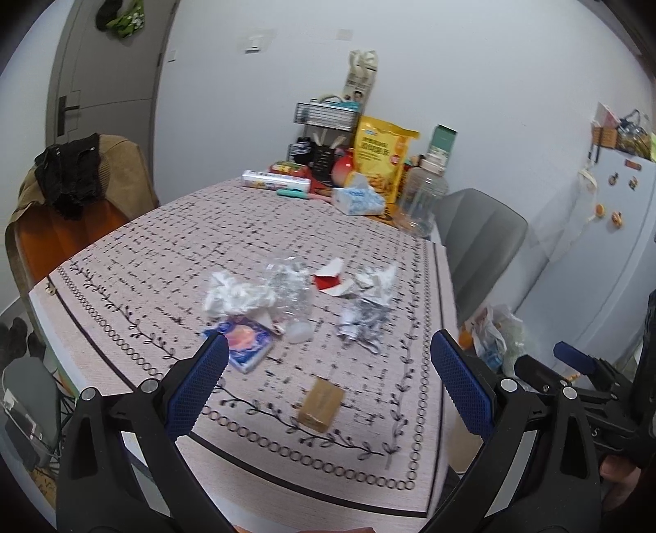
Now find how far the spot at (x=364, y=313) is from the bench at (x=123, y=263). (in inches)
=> 15.7 in.
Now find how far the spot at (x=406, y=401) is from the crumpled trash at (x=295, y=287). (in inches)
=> 7.8 in.
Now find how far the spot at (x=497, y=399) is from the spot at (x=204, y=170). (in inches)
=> 65.9 in.
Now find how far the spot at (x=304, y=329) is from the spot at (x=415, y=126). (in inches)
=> 39.9 in.
